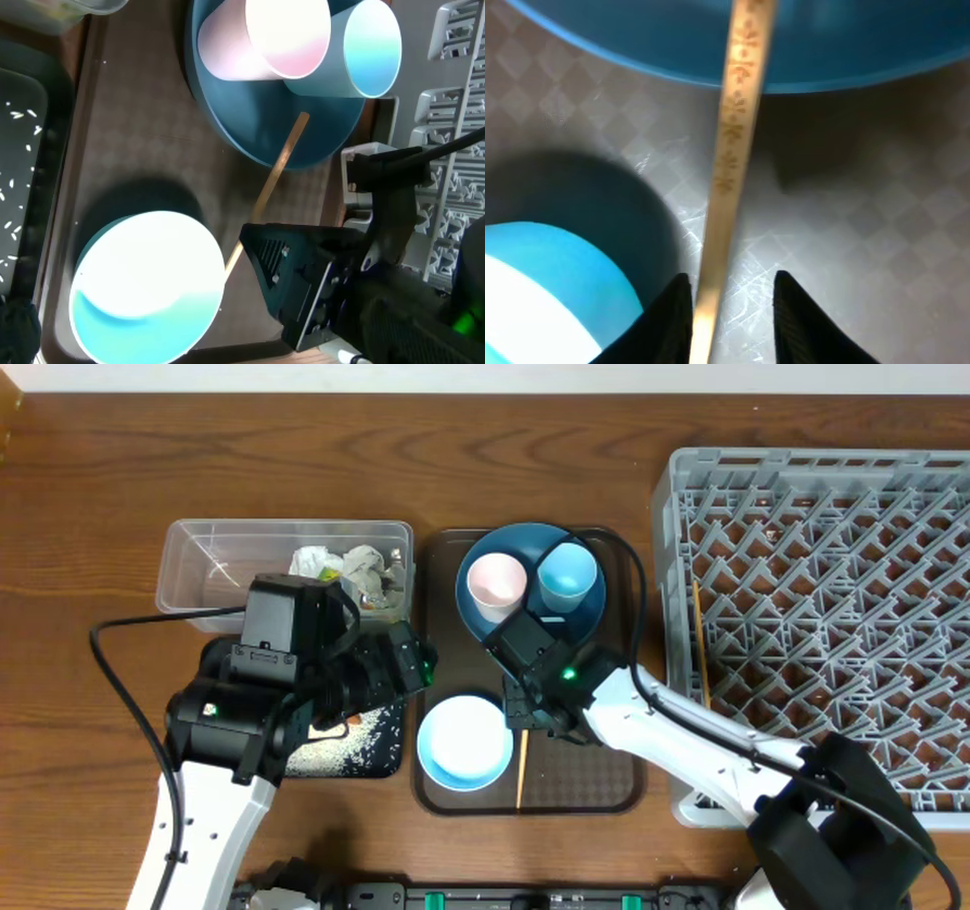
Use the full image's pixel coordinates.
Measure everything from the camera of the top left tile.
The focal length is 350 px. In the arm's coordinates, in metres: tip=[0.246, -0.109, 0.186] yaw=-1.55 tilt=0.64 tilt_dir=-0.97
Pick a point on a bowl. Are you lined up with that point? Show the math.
Bowl: pixel (147, 288)
Going straight down, the gripper lands at: (61, 209)
Offset right in the image ≈ 0.067 m
Offset up in the image ≈ -0.073 m
Image right, in the arm's axes = (cos(yaw), sin(yaw)) = (cos(-1.55), sin(-1.55)) = (0.021, -1.000)
Image up, in the arm's axes = (-sin(yaw), cos(yaw)) = (1.000, 0.021)
Move = offset right × image right + offset up × image up = 0.067 × (0.021, -1.000) + (-0.073) × (1.000, 0.021) = (-0.072, -0.069) m
Goal = tip + move = (0.246, -0.109) + (-0.072, -0.069) = (0.174, -0.178) m
Distance to move = √((-0.072)² + (-0.069)²) = 0.100 m
Lined up (within 0.02 m)? 0.100 ≥ 0.02, so no
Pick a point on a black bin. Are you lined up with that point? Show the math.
Black bin: pixel (35, 213)
Going straight down, the gripper lands at: (61, 209)
Offset right in the image ≈ -0.016 m
Offset up in the image ≈ -0.002 m
Image right, in the arm's axes = (cos(yaw), sin(yaw)) = (cos(-1.55), sin(-1.55)) = (0.021, -1.000)
Image up, in the arm's axes = (-sin(yaw), cos(yaw)) = (1.000, 0.021)
Move = offset right × image right + offset up × image up = -0.016 × (0.021, -1.000) + (-0.002) × (1.000, 0.021) = (-0.002, 0.016) m
Goal = tip + move = (0.246, -0.109) + (-0.002, 0.016) = (0.244, -0.093) m
Distance to move = √((-0.002)² + 0.016²) = 0.016 m
Lined up (within 0.02 m)? 0.016 < 0.02, so yes
